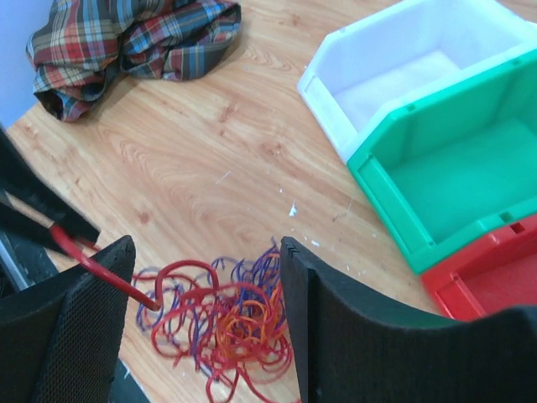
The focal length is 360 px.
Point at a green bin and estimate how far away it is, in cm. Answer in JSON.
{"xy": [466, 163], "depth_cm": 34.0}
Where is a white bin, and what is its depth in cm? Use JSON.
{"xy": [422, 45], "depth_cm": 40.2}
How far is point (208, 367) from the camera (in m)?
0.32
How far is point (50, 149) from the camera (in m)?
0.54
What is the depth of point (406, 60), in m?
0.41
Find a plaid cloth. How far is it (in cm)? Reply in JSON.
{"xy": [143, 38], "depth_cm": 50.9}
